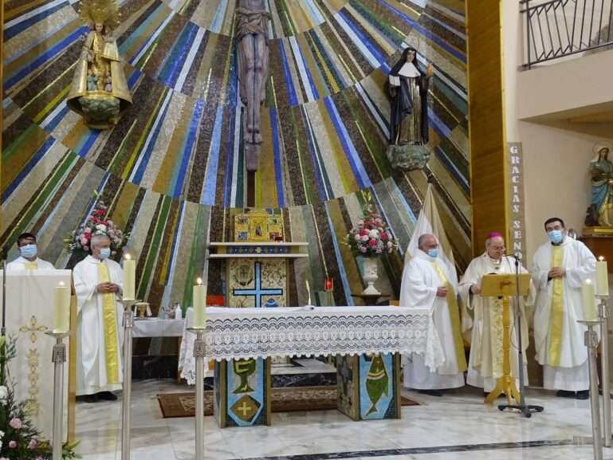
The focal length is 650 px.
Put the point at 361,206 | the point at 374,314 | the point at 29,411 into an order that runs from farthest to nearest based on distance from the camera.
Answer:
the point at 361,206, the point at 374,314, the point at 29,411

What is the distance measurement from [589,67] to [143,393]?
21.4 ft

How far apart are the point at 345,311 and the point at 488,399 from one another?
202cm

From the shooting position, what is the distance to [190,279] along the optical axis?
8461 mm

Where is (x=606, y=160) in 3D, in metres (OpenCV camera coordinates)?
(3.84, -0.89, 8.57)

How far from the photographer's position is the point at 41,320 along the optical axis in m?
4.27

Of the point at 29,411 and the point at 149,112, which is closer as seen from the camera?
the point at 29,411

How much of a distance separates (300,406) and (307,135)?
4.07 meters

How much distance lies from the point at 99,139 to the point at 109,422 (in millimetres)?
3908

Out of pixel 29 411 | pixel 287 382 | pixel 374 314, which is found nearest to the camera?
pixel 29 411

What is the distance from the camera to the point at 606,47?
9224 mm

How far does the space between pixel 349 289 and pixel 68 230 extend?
3775 mm

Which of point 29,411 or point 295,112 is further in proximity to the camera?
point 295,112

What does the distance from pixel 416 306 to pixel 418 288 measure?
20cm

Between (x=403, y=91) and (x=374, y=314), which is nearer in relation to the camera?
(x=374, y=314)

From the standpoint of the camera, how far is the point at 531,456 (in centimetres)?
481

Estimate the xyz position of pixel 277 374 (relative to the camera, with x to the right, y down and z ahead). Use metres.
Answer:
(-0.35, 1.71, 7.66)

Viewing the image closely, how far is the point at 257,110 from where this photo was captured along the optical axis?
341 inches

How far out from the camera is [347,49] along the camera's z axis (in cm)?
929

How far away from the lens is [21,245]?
666cm

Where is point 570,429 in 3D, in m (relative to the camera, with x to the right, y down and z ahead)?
(2.27, 1.72, 5.72)

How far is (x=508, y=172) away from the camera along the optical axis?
8.48 meters

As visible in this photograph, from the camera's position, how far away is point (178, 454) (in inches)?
187
